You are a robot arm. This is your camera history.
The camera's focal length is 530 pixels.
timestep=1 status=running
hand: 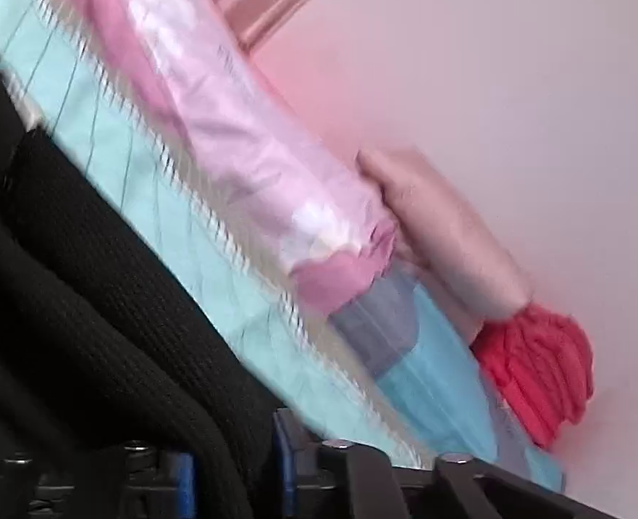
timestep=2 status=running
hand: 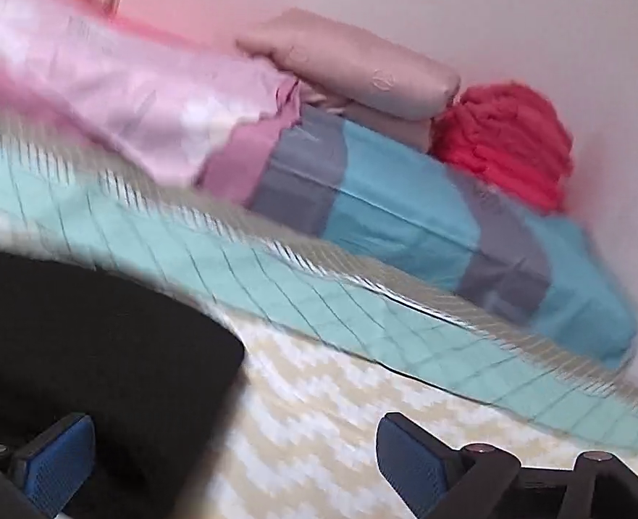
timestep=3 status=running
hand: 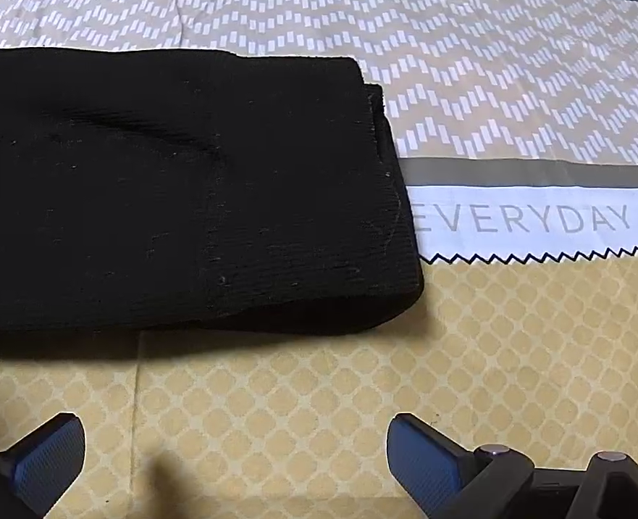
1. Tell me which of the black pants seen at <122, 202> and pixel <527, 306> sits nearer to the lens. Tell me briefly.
Looks like the black pants seen at <122, 202>.
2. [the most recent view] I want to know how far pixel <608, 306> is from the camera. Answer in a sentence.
It's roughly 240 millimeters from the lens.
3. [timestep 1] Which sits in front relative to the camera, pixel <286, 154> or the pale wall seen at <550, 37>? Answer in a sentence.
Pixel <286, 154> is closer to the camera.
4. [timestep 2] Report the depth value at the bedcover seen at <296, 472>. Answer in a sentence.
I'd say 244 millimeters.
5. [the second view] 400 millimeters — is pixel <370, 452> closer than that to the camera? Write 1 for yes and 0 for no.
1
